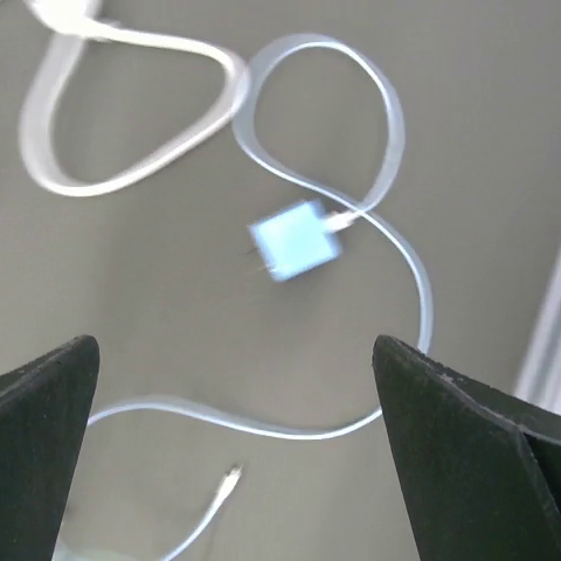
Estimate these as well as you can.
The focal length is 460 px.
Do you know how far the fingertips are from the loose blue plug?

Approx. 0.158 meters

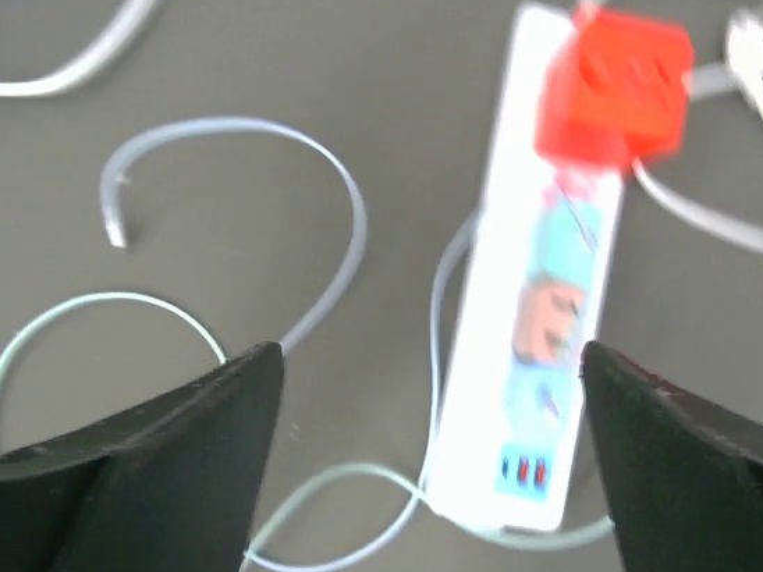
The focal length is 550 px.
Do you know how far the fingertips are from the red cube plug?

Approx. 0.182 meters

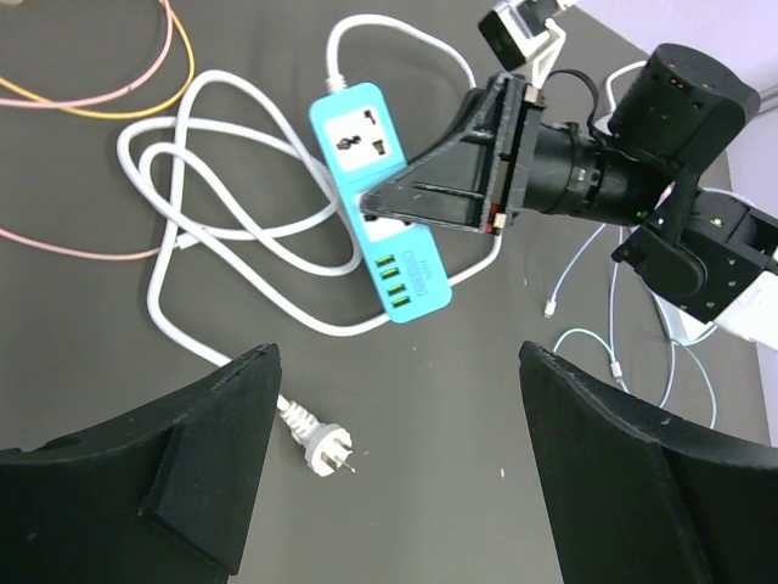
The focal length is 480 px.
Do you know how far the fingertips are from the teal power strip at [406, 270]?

Approx. 0.183 meters

